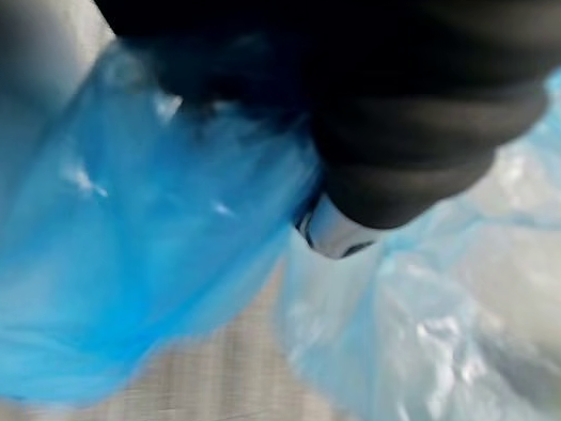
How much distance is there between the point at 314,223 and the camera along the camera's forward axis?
0.089 meters

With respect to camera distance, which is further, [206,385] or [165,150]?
[206,385]

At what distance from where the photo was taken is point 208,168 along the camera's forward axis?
3.03 inches

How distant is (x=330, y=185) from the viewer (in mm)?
74

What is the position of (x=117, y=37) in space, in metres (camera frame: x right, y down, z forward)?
(-0.036, -0.037, 0.071)

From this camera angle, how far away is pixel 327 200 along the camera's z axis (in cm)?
8.0

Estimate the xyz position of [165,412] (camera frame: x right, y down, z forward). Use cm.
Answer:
(-20.4, 35.9, 55.3)

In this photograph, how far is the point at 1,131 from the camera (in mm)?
105

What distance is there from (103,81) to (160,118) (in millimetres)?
14

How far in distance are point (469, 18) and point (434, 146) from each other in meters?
0.019

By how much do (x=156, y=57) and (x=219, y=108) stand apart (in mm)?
16

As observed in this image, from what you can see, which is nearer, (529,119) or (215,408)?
(529,119)

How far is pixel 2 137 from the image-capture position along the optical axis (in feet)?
0.342

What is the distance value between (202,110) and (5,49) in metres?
0.131

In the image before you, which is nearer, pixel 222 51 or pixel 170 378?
pixel 222 51

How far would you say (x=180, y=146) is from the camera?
7.5cm

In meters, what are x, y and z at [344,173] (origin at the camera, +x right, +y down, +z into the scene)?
(0.013, -0.008, 0.067)

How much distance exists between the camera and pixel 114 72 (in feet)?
0.229

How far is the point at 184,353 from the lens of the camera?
0.580 meters

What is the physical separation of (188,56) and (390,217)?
0.177 feet

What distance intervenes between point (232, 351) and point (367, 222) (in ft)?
2.056

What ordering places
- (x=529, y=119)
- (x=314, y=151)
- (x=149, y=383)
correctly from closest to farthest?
(x=529, y=119) < (x=314, y=151) < (x=149, y=383)

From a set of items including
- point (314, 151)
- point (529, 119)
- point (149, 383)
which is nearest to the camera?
point (529, 119)
